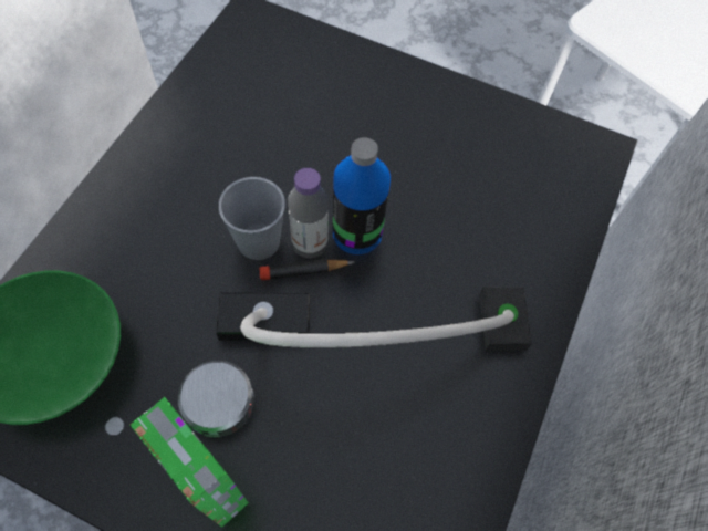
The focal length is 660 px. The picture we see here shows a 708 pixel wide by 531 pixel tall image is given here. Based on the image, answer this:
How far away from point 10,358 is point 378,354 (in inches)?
17.77

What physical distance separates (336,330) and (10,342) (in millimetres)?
402

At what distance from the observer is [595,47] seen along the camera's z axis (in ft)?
5.501

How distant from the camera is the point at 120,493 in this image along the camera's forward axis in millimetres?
738

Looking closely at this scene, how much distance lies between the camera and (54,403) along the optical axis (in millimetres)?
768

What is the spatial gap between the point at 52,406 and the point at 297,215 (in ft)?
1.188

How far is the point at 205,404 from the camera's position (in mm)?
753

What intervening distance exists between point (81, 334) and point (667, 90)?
4.789 feet

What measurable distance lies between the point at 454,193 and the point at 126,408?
0.524 metres

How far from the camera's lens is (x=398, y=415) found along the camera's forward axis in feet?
2.597

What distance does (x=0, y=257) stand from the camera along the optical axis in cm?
125.0

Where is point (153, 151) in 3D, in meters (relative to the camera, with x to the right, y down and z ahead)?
(-0.293, -0.167, 0.957)

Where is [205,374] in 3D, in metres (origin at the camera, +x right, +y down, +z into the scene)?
(-0.175, 0.128, 0.769)

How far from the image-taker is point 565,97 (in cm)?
219.4

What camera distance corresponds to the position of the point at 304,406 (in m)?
0.792

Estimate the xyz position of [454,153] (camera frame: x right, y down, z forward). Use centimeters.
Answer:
(14.9, -16.7, 97.7)

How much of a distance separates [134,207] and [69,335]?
0.199 metres

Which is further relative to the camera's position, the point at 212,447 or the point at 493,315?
the point at 493,315

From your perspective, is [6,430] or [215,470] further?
[6,430]

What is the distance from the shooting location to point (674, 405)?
1.803 ft
